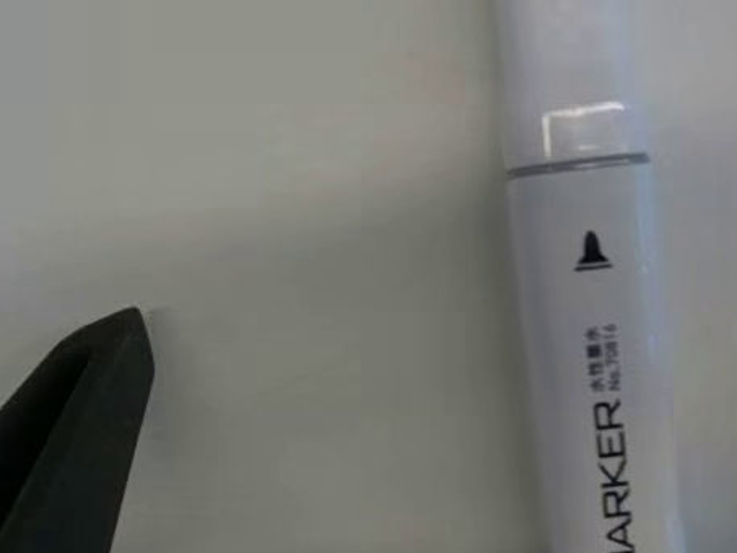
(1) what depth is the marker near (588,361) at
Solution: 11.5 centimetres
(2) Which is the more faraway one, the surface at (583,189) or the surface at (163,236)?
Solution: The surface at (163,236)
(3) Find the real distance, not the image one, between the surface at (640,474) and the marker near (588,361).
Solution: 1.4 centimetres
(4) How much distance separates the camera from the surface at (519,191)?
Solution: 11.9 centimetres
